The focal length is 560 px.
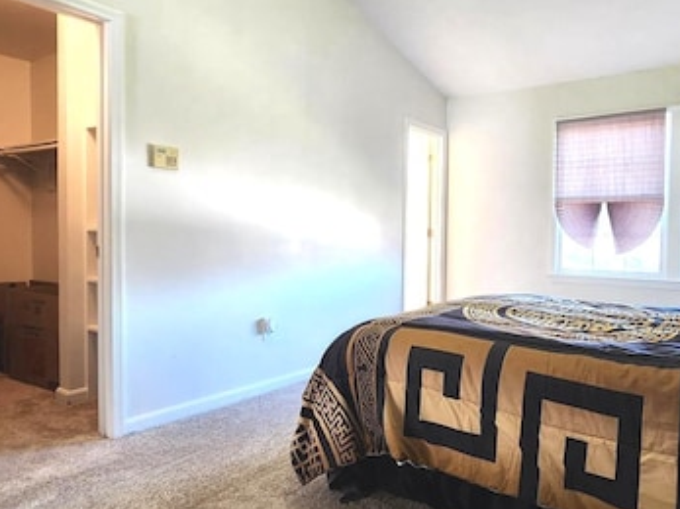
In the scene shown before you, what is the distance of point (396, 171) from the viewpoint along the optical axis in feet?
14.6

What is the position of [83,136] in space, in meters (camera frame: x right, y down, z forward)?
(-1.43, -0.68, 3.50)

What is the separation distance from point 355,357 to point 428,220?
3298 mm

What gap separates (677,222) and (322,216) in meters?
2.54

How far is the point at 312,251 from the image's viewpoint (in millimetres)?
3854

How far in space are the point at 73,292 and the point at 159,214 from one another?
939 millimetres

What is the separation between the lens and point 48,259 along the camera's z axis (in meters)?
4.95

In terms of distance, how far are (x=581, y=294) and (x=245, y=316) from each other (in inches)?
100

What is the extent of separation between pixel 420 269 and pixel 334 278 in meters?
1.68

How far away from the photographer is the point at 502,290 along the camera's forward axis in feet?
15.6

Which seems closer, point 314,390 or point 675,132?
point 314,390

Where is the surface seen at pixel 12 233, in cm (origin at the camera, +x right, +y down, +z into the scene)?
(-256, -16, 497)

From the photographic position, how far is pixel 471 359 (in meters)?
1.78

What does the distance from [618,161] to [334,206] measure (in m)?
2.18

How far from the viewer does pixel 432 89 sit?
15.8 feet

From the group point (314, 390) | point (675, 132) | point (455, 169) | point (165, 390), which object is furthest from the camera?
point (455, 169)

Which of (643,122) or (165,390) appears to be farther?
(643,122)

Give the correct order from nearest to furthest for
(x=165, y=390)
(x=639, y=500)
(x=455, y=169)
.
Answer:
(x=639, y=500)
(x=165, y=390)
(x=455, y=169)

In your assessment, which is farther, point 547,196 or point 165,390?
point 547,196

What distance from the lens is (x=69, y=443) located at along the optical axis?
2.86 m

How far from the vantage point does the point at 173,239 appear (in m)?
3.12

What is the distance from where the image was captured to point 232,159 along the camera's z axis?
335cm

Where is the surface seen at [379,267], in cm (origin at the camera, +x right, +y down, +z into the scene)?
(33, 10, 438)
